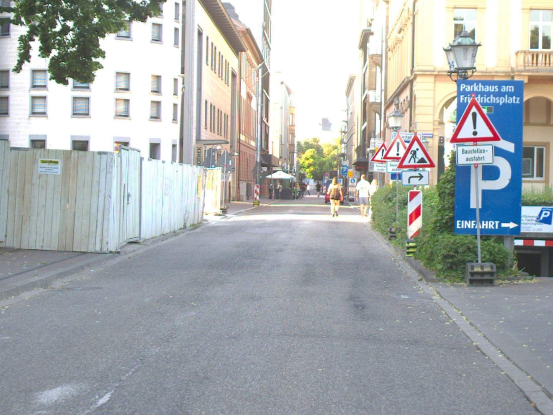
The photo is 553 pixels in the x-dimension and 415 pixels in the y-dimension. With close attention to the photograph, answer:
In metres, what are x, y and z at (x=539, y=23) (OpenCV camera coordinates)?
(13.38, -9.29, 72.97)

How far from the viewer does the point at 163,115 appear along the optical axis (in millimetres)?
67397

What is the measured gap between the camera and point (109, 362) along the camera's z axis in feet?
40.8

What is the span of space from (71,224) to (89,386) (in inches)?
708

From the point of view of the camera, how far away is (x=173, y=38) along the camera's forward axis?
67.8m

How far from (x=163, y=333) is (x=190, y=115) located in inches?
2180

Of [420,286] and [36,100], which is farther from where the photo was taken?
[36,100]

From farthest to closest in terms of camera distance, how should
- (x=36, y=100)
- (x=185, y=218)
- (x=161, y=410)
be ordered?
(x=36, y=100) → (x=185, y=218) → (x=161, y=410)

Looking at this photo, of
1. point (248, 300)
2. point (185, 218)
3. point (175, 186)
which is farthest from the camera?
point (185, 218)

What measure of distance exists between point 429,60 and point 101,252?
50.0m

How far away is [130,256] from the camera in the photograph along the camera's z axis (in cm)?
2899

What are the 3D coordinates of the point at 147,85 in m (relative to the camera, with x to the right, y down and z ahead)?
(-5.97, -5.64, 66.64)

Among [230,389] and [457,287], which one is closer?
[230,389]

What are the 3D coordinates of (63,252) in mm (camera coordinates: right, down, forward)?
(-4159, 865, 27969)

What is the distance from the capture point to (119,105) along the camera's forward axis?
65883mm

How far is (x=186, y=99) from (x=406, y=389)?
2295 inches

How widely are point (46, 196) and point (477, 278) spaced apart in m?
9.63

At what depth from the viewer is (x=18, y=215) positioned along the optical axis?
2866 cm

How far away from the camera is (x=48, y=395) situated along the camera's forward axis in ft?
33.8

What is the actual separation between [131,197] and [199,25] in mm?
44641

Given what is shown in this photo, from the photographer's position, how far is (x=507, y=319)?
679 inches

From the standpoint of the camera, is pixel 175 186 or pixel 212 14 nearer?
pixel 175 186

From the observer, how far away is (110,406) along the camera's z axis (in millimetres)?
10068
